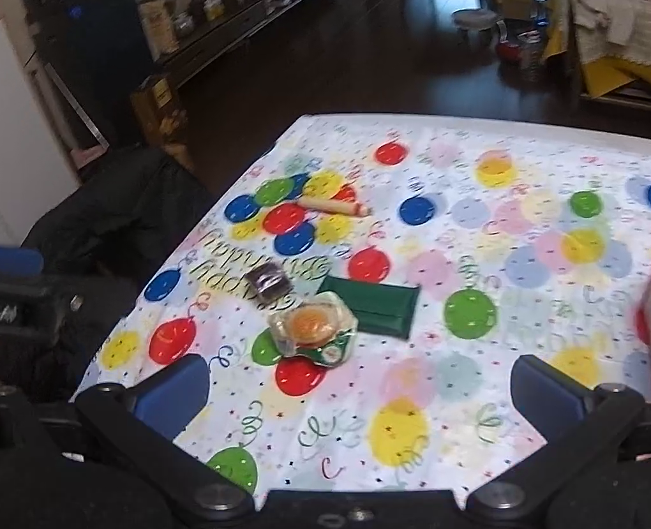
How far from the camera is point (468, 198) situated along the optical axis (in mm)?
478

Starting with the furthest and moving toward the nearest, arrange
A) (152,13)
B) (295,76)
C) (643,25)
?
(295,76) > (152,13) > (643,25)

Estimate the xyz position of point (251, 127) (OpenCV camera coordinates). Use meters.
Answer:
(-0.363, -0.659, 2.226)

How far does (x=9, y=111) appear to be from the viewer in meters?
1.52

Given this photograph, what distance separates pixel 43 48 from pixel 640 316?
2493 mm

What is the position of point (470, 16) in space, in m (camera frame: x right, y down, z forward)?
(0.854, -1.504, 2.510)

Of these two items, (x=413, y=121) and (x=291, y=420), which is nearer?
(x=291, y=420)

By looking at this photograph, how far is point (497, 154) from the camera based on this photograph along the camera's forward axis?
20.55 inches

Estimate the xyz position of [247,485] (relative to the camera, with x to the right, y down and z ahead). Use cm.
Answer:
(-5.7, 15.7, 31.0)

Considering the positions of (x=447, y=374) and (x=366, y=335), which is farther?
(x=366, y=335)

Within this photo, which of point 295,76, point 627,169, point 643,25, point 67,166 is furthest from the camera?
point 295,76

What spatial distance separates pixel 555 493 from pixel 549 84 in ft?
8.10

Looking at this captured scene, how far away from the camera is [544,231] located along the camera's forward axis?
0.42 meters

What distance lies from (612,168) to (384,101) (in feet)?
6.06

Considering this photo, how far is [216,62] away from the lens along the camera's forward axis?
2.92 metres

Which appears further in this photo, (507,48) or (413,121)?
(507,48)

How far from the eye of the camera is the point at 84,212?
0.57 meters

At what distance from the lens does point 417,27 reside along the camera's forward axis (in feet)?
9.49

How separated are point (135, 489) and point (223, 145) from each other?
222.4 centimetres

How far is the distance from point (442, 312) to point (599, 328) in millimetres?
133

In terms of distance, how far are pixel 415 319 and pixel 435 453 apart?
0.12 m

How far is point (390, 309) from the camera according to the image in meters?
0.39

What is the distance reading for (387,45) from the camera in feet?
8.90
